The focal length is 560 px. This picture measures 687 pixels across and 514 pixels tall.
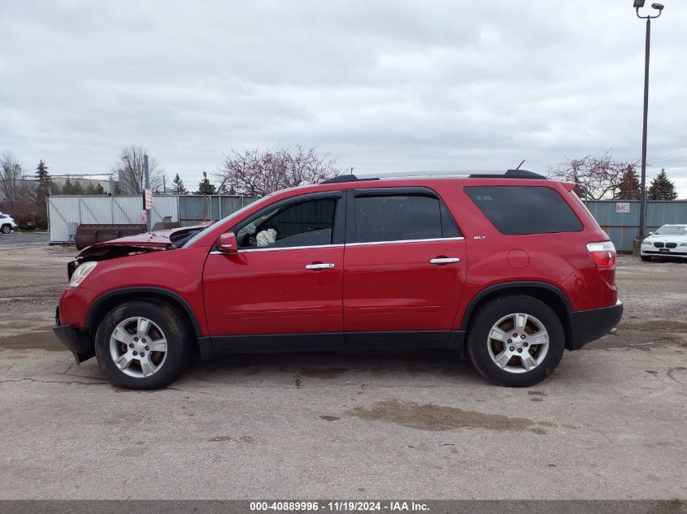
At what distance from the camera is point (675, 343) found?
648 centimetres

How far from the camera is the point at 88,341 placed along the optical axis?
4863 millimetres

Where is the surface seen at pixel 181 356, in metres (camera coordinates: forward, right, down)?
(4.73, -1.36, 0.83)

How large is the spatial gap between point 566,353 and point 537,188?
2.00 meters

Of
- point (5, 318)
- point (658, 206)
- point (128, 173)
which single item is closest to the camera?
point (5, 318)

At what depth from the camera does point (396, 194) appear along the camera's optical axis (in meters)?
4.88

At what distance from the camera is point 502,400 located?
14.8ft

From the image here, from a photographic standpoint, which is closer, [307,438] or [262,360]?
[307,438]

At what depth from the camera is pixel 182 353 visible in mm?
4730

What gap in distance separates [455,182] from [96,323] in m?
3.34

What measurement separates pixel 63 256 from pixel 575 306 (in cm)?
2092

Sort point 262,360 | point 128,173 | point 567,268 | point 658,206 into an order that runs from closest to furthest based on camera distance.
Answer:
point 567,268 < point 262,360 < point 658,206 < point 128,173

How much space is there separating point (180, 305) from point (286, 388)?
1.15 metres

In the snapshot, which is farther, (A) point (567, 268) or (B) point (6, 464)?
(A) point (567, 268)

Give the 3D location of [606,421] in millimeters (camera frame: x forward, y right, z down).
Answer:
(4066, 1898, 1189)

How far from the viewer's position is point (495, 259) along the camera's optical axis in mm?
4680

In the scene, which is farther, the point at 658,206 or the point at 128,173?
the point at 128,173

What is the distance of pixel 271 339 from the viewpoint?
475 cm

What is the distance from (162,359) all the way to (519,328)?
9.92 feet

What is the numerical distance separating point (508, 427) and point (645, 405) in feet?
4.16

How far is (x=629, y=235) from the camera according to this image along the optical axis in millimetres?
23938

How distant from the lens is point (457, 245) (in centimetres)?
471

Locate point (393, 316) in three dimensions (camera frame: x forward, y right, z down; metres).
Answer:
(4.71, 0.42, 0.49)
